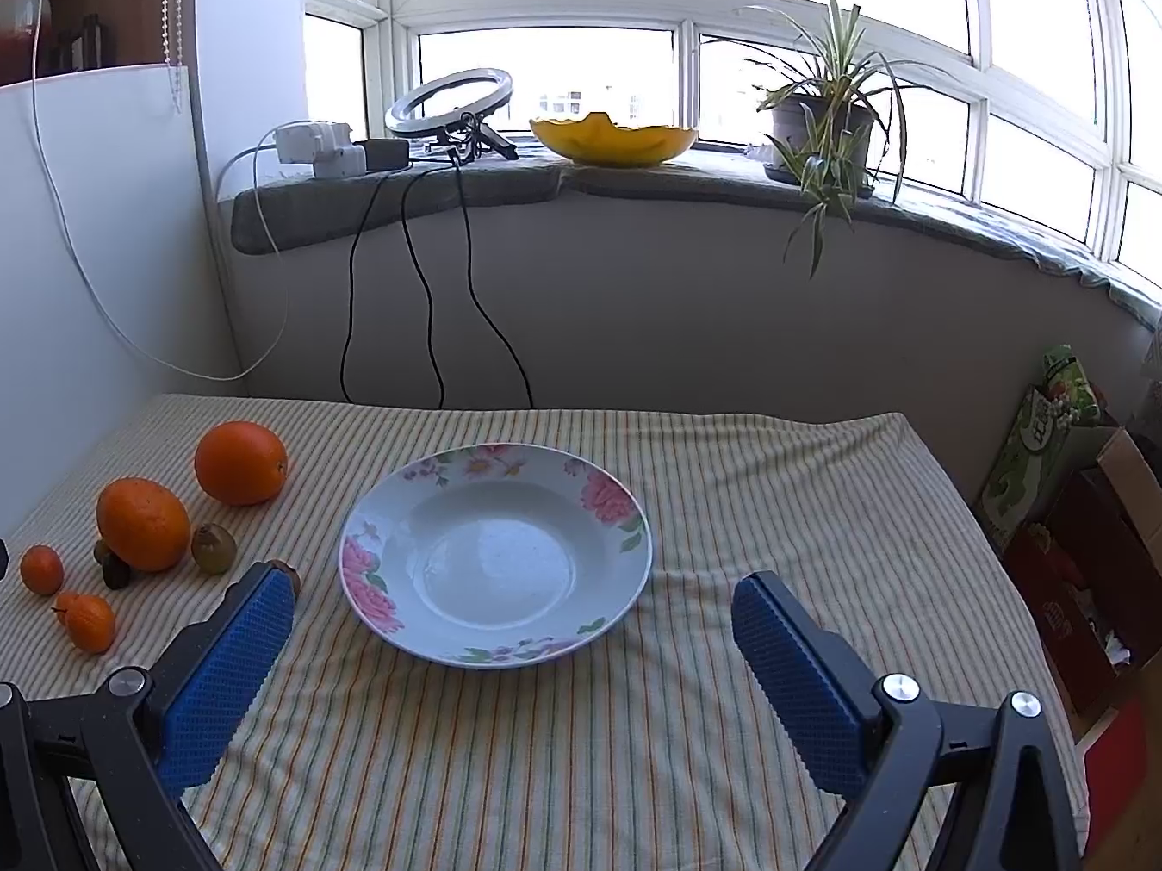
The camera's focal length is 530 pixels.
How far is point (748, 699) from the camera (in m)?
0.224
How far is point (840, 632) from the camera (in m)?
0.245
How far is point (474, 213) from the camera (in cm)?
54.1
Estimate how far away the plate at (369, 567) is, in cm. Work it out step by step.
True size: about 17.7 cm
Opposite edges: (339, 556), (654, 556)
Apparent size = 654 - 339 = 315 px
Depth = focal length * true size / apparent size = 530 * 17.7 / 315 = 29.8 cm
